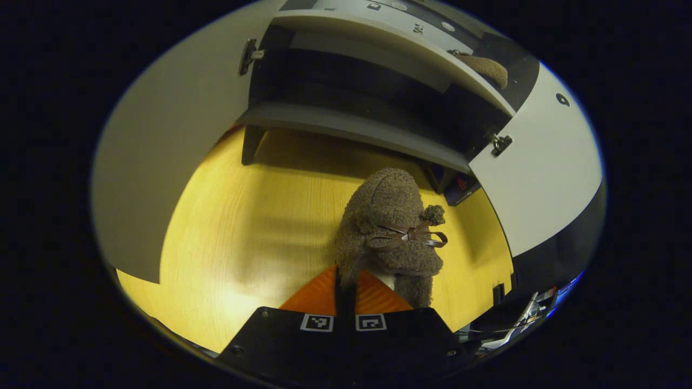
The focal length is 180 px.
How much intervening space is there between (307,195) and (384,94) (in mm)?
377

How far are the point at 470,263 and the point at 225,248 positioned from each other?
0.511 meters

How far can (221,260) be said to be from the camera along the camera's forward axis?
0.190 meters

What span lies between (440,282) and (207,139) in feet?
1.464

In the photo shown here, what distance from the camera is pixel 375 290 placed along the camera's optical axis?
102 mm

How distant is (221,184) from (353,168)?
0.284m

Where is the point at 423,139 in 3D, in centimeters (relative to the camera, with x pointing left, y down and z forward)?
(-15.7, -13.5, 31.5)

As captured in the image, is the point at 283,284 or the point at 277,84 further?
the point at 277,84

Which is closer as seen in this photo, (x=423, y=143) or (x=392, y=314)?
(x=392, y=314)

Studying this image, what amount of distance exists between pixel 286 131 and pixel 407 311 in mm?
468

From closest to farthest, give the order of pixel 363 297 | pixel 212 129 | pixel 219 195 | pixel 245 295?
pixel 363 297
pixel 212 129
pixel 245 295
pixel 219 195

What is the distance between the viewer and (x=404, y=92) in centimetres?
38.3

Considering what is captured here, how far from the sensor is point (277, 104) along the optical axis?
242 mm

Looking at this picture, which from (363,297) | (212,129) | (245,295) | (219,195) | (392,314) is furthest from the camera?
(219,195)

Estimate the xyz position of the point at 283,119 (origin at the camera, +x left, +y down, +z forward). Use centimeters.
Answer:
(9.4, -13.2, 22.2)

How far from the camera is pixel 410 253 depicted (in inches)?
4.59

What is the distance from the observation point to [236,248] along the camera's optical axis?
210 mm

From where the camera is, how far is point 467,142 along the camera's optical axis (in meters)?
0.336

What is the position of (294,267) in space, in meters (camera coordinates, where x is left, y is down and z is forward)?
(0.075, 0.117, 0.224)

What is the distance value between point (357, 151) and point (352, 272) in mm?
370

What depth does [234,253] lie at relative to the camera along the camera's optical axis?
0.205 m

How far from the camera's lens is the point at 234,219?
236 mm
